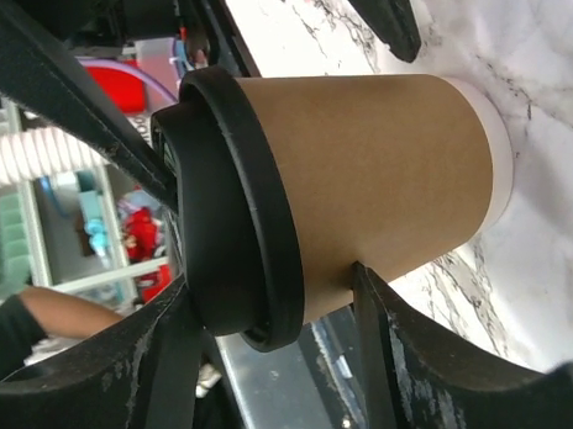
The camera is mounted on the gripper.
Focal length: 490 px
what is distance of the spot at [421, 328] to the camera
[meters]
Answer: approx. 0.094 m
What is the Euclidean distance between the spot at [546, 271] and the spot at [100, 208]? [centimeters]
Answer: approx. 227.9 cm
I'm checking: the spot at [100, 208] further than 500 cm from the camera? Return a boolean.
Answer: false
